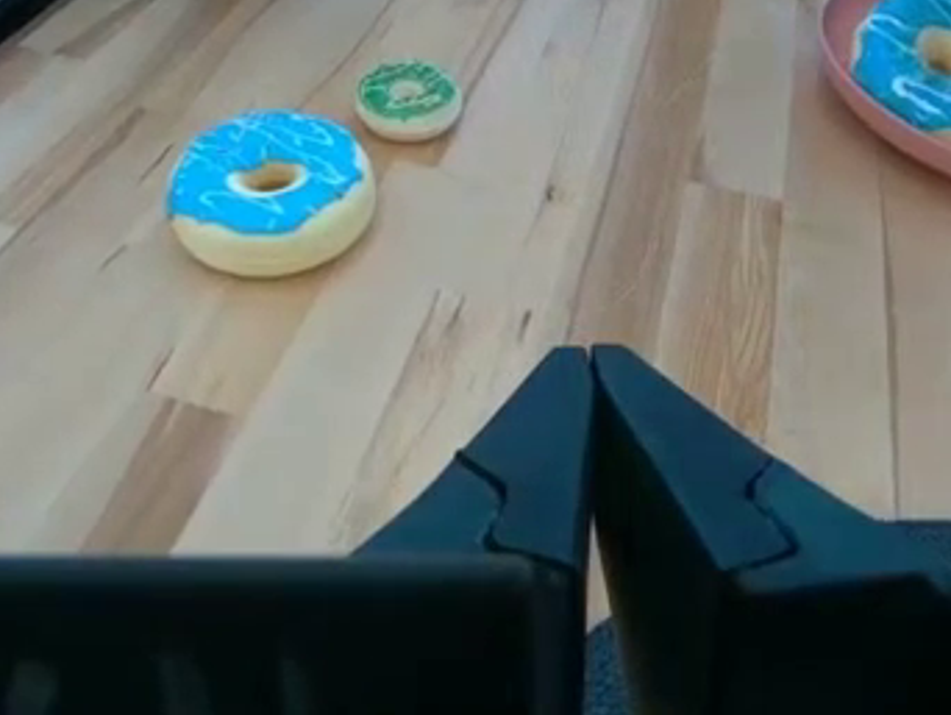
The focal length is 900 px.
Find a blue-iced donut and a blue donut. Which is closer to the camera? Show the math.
Blue-iced donut: at (946, 73), depth ≈ 43.4 cm
Blue donut: at (268, 137), depth ≈ 38.4 cm
Compare the depths: 38.4 < 43.4
Answer: blue donut
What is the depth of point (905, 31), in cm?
44.9
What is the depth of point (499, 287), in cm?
37.2
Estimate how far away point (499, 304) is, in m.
0.365
